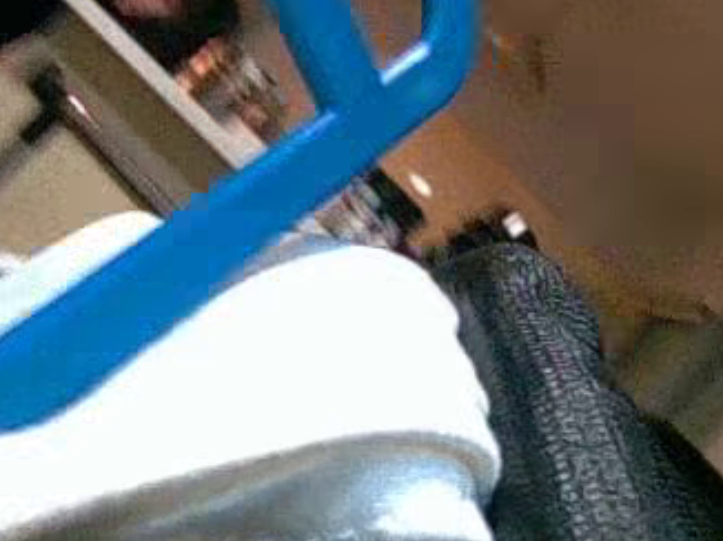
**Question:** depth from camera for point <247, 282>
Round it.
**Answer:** 3 in.

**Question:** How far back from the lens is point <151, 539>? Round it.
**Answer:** 3 in.

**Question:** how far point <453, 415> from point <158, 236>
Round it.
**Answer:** 1 in.

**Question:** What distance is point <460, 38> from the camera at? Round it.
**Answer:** 3 in.

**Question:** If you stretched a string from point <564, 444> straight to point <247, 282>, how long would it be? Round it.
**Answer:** 1 in.

